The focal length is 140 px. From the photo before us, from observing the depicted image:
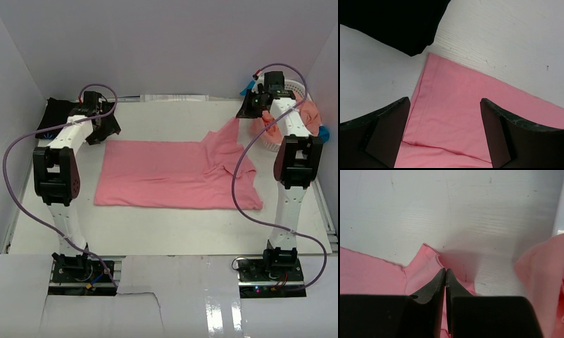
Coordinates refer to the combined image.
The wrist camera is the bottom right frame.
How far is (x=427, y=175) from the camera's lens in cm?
23.9

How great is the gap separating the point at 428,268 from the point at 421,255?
3.1cm

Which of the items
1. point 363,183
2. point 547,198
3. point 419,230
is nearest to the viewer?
point 547,198

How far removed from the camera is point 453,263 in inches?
9.96

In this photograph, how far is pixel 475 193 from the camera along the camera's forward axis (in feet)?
0.70

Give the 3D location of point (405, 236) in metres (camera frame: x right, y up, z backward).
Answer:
(-0.098, 0.042, -0.285)

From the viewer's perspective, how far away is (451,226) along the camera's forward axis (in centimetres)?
24.1

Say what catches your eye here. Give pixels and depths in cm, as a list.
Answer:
- salmon-orange t-shirt [541,271]: 12.9 cm

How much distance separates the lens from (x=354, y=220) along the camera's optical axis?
0.34 m

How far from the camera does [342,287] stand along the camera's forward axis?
42.1 cm

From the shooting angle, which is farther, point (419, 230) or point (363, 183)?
point (363, 183)

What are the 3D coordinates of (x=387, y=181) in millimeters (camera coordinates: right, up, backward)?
(-131, 151, -275)

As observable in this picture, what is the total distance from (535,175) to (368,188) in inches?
12.63

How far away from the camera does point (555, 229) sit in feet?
0.60

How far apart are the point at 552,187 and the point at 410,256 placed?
0.860 feet

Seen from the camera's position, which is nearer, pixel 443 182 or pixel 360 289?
pixel 443 182

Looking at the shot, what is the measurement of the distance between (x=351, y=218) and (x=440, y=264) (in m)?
0.27

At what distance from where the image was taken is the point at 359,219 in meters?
0.33
